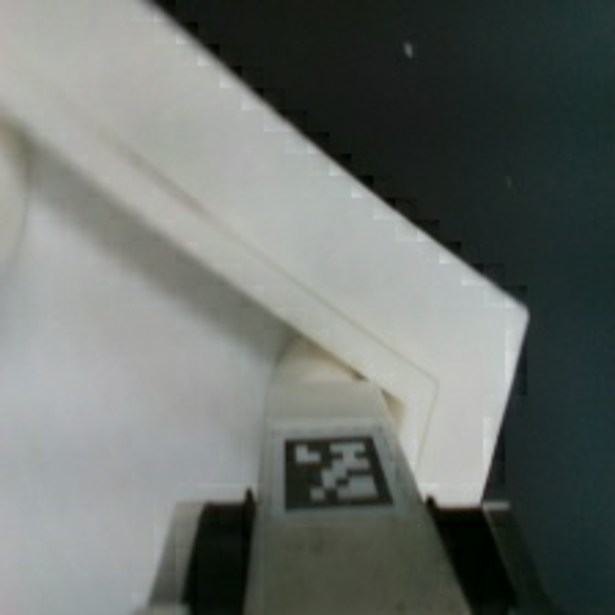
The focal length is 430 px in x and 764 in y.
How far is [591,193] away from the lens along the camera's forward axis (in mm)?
151

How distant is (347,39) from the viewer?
13.8 cm

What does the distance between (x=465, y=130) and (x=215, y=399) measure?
0.097m

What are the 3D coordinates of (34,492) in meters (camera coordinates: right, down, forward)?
(-0.092, 0.036, 0.145)

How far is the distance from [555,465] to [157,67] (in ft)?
0.504

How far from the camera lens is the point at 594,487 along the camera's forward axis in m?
0.163

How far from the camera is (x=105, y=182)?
110mm

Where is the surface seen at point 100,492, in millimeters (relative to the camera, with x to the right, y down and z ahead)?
(-71, 36, 146)

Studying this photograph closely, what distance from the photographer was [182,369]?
0.144 metres

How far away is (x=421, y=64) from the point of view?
141 mm

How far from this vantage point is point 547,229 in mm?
150

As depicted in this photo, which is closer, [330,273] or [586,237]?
[330,273]

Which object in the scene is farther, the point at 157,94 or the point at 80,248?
the point at 80,248

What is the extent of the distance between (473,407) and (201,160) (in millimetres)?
84

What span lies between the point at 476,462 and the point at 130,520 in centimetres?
11.3

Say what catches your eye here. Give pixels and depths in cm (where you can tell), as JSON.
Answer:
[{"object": "large white rimmed panel", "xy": [138, 385], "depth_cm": 14.3}, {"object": "leg", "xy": [336, 473]}]

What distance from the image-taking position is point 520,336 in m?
0.123

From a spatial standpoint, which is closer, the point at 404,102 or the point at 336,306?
the point at 336,306
